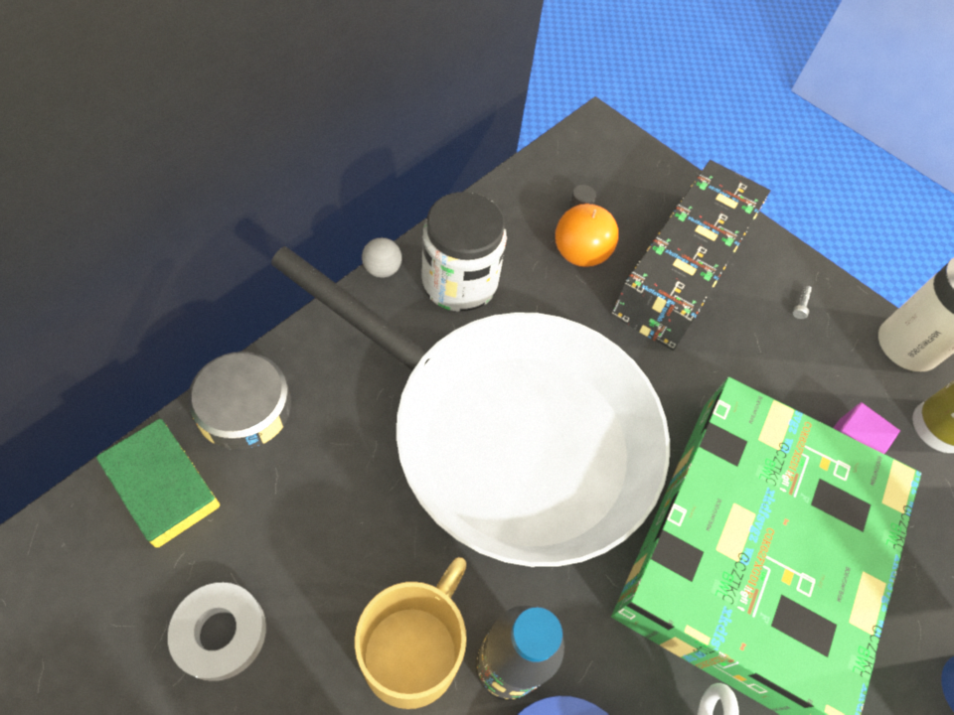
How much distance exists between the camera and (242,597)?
579 millimetres

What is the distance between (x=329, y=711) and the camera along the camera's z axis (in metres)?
0.56

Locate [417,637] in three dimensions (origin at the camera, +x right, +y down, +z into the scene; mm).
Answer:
(-47, 224, 589)

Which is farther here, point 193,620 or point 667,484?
point 667,484

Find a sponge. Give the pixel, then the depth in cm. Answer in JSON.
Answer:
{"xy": [157, 483], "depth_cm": 61.2}

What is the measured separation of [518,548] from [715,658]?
0.17 metres

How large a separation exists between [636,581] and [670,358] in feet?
0.82

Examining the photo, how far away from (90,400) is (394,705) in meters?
0.46

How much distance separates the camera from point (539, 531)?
0.64 metres

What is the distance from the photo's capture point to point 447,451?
0.67m

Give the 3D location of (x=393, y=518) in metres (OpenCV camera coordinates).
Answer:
(-0.073, 0.140, 0.638)

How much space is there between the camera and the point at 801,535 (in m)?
0.60

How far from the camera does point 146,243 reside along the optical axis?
68.0cm

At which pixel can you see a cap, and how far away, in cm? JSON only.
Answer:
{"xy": [582, 196], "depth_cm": 80.6}

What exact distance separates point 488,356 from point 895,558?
385 millimetres

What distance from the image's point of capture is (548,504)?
0.65 meters

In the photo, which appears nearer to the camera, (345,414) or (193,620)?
(193,620)

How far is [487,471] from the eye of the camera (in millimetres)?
663

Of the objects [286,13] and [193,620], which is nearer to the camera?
[193,620]
